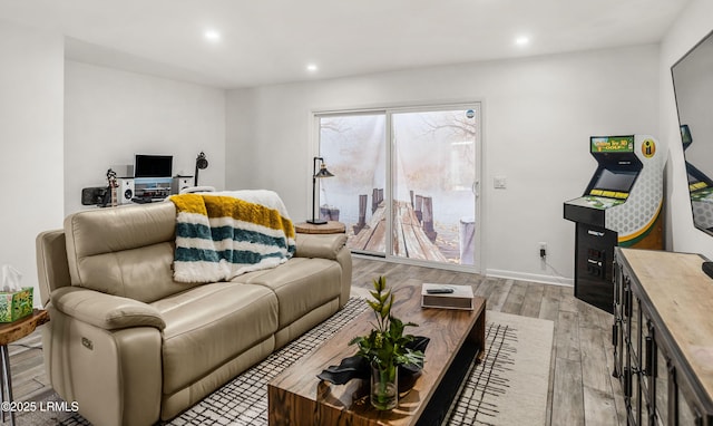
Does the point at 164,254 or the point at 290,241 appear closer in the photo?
the point at 164,254

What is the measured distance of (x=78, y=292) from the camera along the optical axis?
6.34ft

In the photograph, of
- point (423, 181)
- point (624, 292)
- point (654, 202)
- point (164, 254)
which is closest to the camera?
point (624, 292)

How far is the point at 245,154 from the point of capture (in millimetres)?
6352

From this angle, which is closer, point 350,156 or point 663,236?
point 663,236

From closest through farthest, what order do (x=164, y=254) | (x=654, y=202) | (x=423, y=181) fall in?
(x=164, y=254)
(x=654, y=202)
(x=423, y=181)

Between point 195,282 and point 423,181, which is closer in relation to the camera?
point 195,282

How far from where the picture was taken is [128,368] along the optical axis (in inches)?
65.2

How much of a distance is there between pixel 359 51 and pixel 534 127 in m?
2.05

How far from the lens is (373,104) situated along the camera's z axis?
205 inches

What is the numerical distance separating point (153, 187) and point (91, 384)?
13.9ft

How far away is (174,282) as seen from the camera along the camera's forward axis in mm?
2480

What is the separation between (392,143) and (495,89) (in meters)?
1.38

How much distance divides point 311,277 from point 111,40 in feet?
10.4

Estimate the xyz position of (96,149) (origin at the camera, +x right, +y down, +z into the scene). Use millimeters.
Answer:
(-3176, -768, 4883)

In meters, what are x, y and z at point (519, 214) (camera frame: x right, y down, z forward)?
(1.82, 0.02, 4.45)

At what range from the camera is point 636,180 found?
3.30 metres

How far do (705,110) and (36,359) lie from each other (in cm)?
394

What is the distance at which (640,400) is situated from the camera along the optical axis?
155cm

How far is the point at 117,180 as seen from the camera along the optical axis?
4.98m

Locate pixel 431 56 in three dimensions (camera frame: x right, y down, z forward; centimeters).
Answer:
(83, -172, 441)

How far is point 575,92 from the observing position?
4117mm

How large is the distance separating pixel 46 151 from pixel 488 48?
4335 mm
